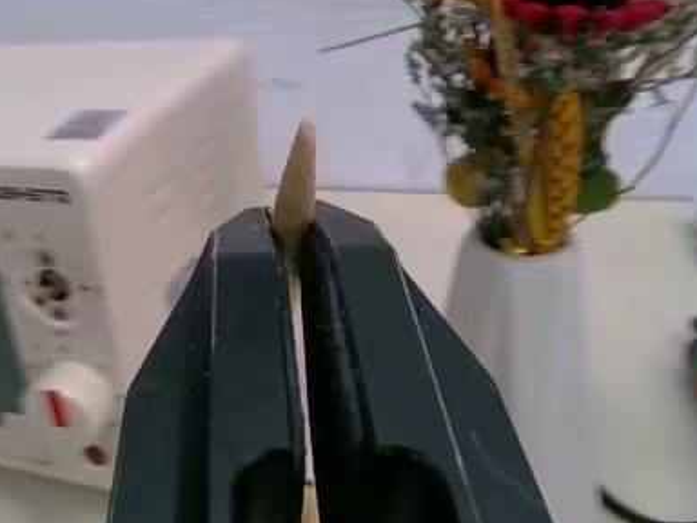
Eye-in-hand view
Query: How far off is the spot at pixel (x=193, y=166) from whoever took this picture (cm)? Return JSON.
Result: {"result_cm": 35}
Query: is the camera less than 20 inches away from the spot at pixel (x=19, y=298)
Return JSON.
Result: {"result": true}
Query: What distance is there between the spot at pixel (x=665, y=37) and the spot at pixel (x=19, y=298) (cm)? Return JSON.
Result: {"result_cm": 28}
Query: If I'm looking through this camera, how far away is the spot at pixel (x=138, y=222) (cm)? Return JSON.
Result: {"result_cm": 31}
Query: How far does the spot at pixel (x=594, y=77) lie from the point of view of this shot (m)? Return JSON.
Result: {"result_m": 0.24}
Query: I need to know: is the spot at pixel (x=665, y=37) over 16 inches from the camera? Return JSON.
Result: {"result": false}
